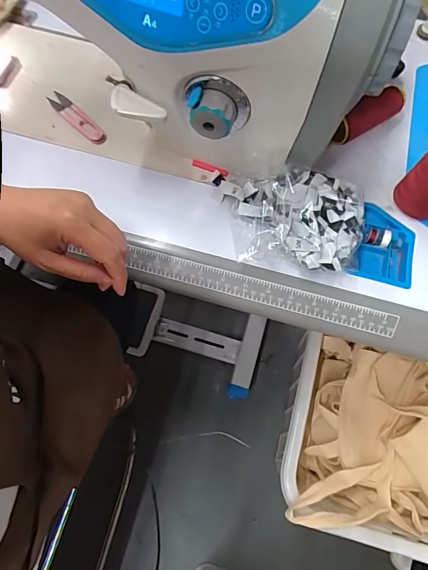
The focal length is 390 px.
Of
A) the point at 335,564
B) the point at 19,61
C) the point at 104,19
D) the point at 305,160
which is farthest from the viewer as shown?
the point at 335,564

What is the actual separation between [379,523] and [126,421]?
0.61 meters

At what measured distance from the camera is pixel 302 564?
0.92 meters

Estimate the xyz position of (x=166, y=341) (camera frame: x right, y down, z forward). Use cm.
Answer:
(-13.2, 15.9, 109.4)

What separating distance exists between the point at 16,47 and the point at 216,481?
0.97 m

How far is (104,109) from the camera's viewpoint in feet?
1.56

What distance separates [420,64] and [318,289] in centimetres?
41.1

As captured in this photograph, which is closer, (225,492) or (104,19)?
(104,19)

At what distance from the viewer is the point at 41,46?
20.49 inches

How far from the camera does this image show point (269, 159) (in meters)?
0.41

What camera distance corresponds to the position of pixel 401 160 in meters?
0.49

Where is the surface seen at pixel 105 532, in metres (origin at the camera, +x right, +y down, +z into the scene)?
(-0.259, 0.588, 0.928)

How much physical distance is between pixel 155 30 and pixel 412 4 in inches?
7.97

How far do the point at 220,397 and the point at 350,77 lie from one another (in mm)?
872

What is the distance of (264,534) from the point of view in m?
0.93

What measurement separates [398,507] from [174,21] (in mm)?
848

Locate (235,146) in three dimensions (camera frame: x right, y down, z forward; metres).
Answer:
(0.023, -0.146, 0.412)

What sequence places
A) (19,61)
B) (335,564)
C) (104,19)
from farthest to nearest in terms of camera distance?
(335,564)
(19,61)
(104,19)

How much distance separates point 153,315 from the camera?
1.07m

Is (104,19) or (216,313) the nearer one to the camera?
(104,19)

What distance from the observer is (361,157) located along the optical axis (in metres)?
0.49

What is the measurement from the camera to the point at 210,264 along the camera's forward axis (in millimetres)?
430

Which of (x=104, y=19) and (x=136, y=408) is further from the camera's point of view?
(x=136, y=408)
